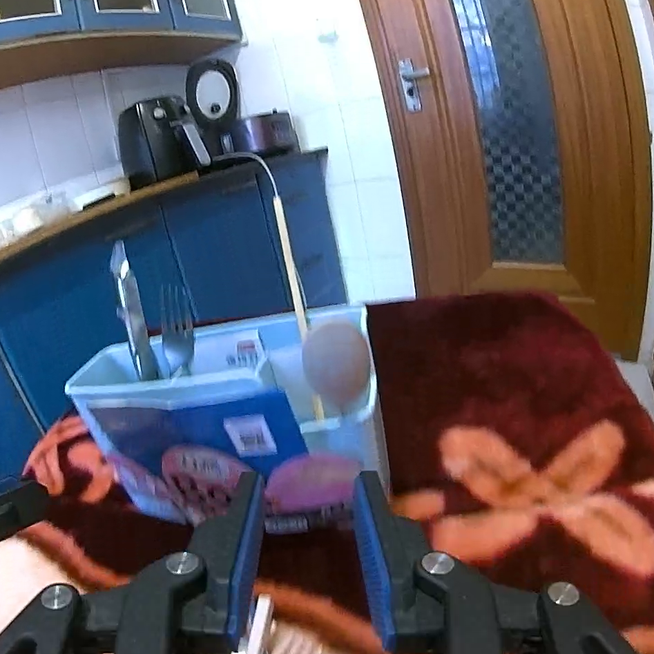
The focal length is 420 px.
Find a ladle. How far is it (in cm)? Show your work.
Pixel: (336, 364)
Endpoints: (304, 372), (370, 361)
Apparent size = sqrt((370 - 304)^2 + (372 - 361)^2) = 67 px
Actual size: about 2.7 cm
Distance = focal length * actual size / apparent size = 420 * 2.7 / 67 = 16.9 cm
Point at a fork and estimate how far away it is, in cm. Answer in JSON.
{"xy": [175, 333], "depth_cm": 26.7}
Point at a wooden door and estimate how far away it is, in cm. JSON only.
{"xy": [505, 105], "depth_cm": 99.1}
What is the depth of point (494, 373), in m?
0.34
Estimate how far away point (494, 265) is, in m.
1.30
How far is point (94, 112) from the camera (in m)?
1.10
